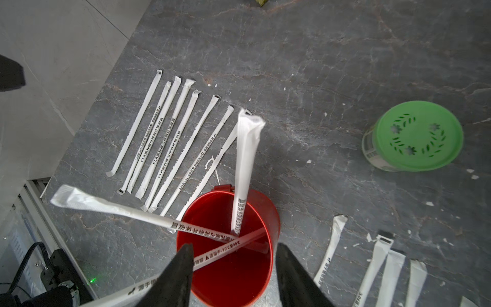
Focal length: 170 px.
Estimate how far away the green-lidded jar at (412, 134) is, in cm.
16.5
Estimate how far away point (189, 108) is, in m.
0.320
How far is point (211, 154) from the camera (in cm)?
29.7
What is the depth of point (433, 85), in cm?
22.0
